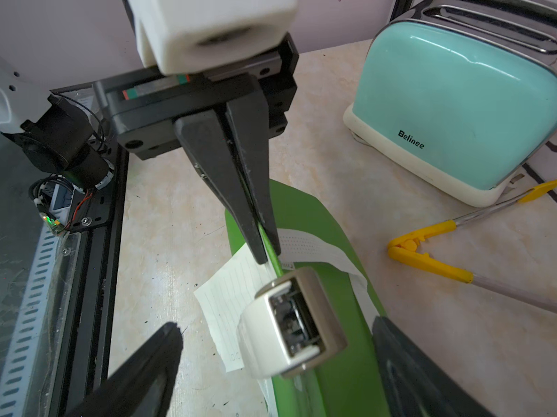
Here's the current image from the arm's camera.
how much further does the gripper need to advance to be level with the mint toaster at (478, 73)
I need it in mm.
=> ~249 millimetres.
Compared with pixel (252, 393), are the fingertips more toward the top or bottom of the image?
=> Top.
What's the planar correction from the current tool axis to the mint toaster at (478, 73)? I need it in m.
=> Right: 0.235 metres and up: 0.092 metres.
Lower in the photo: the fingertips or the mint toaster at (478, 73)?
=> The fingertips.
